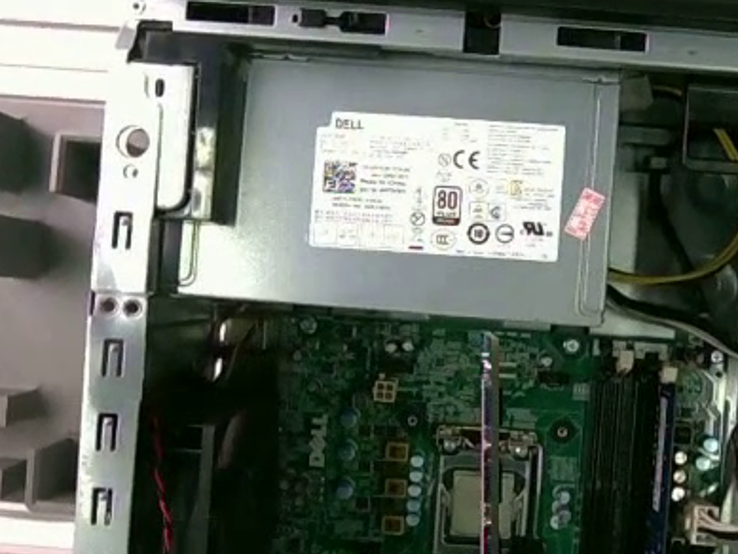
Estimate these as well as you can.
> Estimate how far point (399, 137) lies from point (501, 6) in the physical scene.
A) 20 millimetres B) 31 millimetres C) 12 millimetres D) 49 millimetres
D
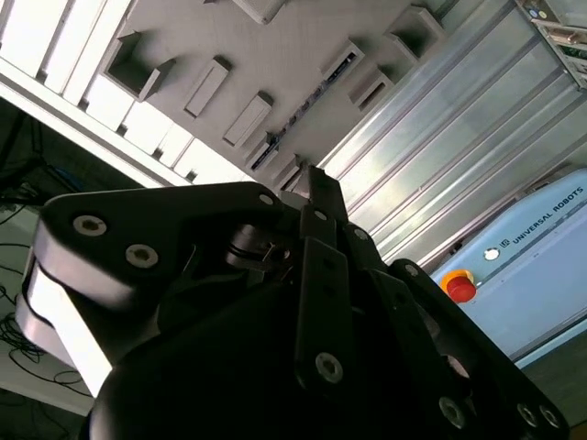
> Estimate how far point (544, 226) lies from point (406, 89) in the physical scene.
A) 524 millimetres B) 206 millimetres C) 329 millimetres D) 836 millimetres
B
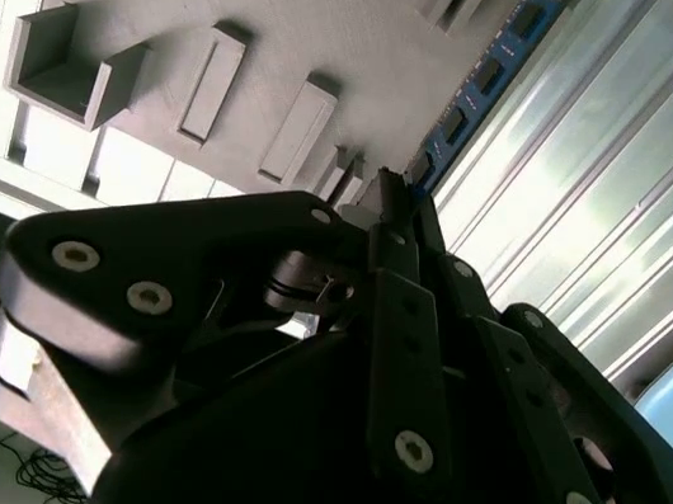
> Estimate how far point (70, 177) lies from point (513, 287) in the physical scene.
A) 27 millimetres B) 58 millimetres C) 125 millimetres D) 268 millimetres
D
